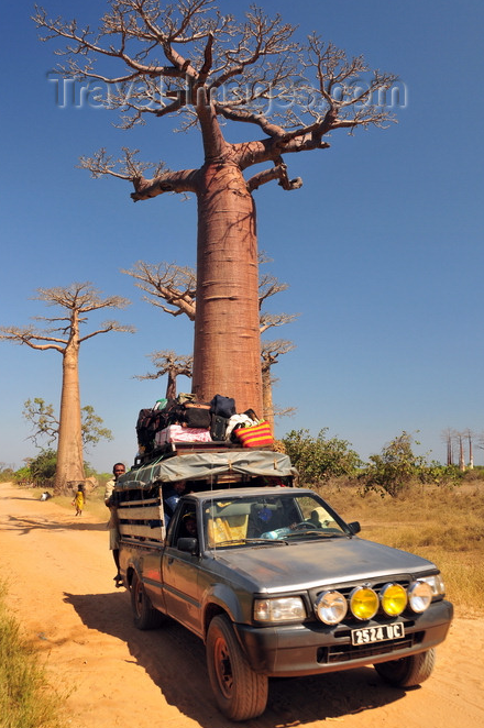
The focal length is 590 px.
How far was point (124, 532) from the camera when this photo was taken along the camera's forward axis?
5962 millimetres

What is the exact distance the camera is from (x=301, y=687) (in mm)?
3693

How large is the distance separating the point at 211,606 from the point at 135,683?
87cm

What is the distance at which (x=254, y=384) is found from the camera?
8892 mm

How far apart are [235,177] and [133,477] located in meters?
6.15

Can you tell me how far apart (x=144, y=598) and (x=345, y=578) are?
272 centimetres

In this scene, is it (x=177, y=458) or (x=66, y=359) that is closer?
(x=177, y=458)

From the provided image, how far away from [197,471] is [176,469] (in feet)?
0.57

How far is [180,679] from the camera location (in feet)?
13.0

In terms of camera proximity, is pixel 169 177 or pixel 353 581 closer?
pixel 353 581

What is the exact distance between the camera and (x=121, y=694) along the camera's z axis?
3.68 meters

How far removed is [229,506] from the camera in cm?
423

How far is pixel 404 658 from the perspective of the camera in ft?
11.8

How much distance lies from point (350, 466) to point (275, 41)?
37.1ft

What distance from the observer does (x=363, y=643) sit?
3068 mm

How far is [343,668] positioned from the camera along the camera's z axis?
3062 mm

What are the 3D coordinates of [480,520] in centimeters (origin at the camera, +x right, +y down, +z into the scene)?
(469, 309, 1164)

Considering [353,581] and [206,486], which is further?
[206,486]

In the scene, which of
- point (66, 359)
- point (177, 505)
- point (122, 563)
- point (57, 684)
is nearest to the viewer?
point (57, 684)

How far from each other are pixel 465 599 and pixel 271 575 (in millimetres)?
3481

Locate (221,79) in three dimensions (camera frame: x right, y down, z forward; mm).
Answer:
(-342, -4769, 9865)

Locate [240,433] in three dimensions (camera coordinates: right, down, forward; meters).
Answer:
(-0.02, 0.65, 5.50)

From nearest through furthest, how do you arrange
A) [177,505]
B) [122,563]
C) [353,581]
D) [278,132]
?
1. [353,581]
2. [177,505]
3. [122,563]
4. [278,132]
